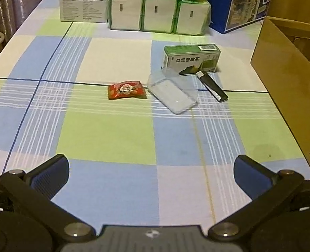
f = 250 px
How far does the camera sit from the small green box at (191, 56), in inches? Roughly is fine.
19 in.

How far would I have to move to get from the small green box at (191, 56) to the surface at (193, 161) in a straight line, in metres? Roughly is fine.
0.22 m.

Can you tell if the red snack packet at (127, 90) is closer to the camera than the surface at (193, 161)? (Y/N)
N.

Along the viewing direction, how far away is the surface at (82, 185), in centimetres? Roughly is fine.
33 cm.

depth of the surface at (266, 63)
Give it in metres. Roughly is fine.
0.50 m.

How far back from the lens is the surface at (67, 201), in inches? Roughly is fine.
12 in.

